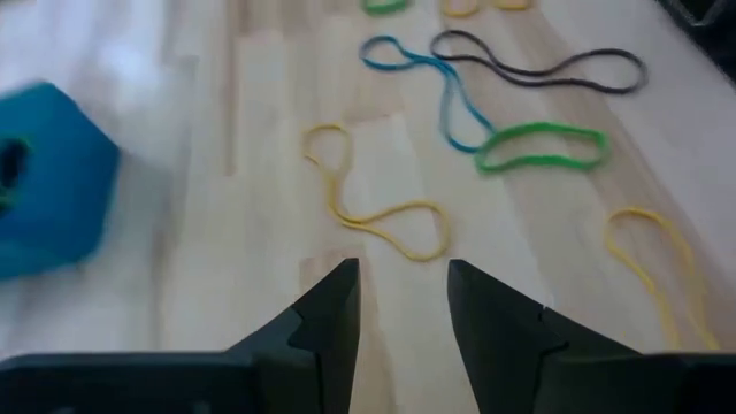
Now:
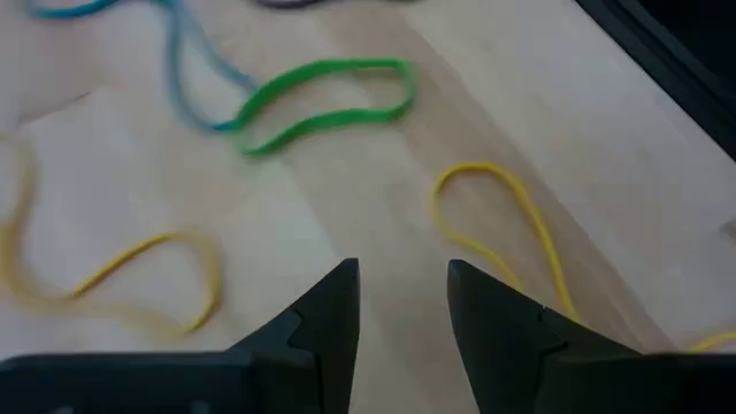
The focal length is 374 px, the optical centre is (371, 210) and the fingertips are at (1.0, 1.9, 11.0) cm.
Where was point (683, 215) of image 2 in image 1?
out of view
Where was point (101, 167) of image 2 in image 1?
[390, 157]
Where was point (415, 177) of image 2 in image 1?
[595, 209]
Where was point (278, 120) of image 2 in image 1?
[506, 153]
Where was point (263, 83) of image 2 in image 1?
[501, 129]
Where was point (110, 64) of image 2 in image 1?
[406, 100]
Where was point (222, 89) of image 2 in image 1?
[474, 127]
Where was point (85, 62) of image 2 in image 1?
[392, 96]
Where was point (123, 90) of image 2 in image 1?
[412, 116]
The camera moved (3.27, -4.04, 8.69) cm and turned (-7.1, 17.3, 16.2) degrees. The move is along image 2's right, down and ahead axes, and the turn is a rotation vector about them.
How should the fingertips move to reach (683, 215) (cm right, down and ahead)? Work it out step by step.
Same point in image 1: out of view, so can't triangulate
Depth ≈ 13.0 cm
Right of the camera ≈ 11.0 cm
Down from the camera ≈ 0.2 cm
From the fingertips = (right, down, depth) - fingertips = (11.0, 0.2, 13.0) - (1.0, 1.9, 11.0) = (10.0, -1.7, 2.0) cm
Would closing now pinch that exact spot? no
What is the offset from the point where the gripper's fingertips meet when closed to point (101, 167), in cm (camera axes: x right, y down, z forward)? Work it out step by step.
Same point in image 1: (390, 157)
Lens distortion: small
Corrected for the turn = (390, 157) rotated by (7.1, -17.3, -16.2) degrees = (252, 119)
Shift in x = 252 - 101 = 151 px
Pixels from centre = 252 - 371 = -119 px
Depth = (focal length · move right - pixels from centre · move ahead) / shift = (374 · 3.27 - (-119) · 8.69) / 151 = (1222.98 - (-1034.11)) / 151 = 2257.09 / 151 = 14.9 cm
Right of the camera = (x - centre x) · depth / focal length = (101 - 371) · 14.9 / 374 = -10.8 cm
Down from the camera = (y - centre y) · depth / focal length = (167 - 210) · 14.9 / 374 = -1.7 cm
From the fingertips = (right, down, depth) - fingertips = (-10.8, -1.7, 14.9) - (1.0, 1.9, 11.0) = (-11.8, -3.6, 3.9) cm
Would closing now pinch that exact spot? no
